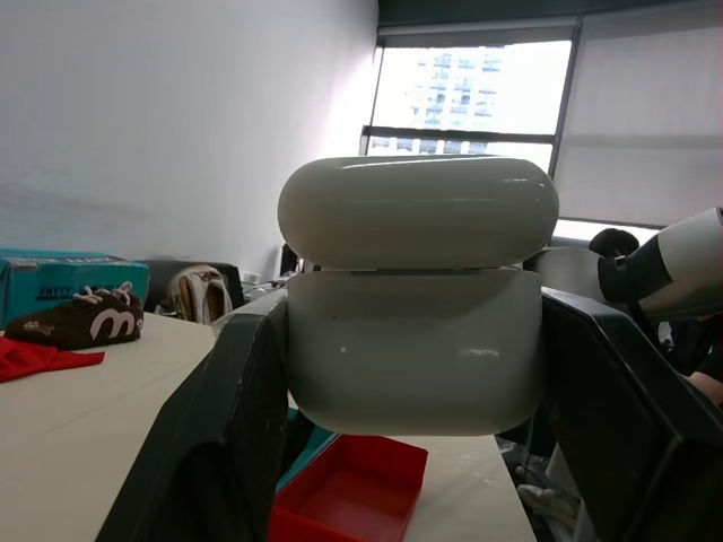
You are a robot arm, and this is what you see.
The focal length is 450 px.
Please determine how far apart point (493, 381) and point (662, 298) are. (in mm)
Somewhere around 306 millimetres.
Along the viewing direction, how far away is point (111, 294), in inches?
I'd estimate 27.7 inches.
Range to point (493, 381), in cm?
8.0 centimetres or so.
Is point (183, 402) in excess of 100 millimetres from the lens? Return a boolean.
False
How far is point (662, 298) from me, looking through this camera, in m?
Roughly 0.317 metres from the viewpoint.
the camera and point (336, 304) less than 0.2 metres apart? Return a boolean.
True
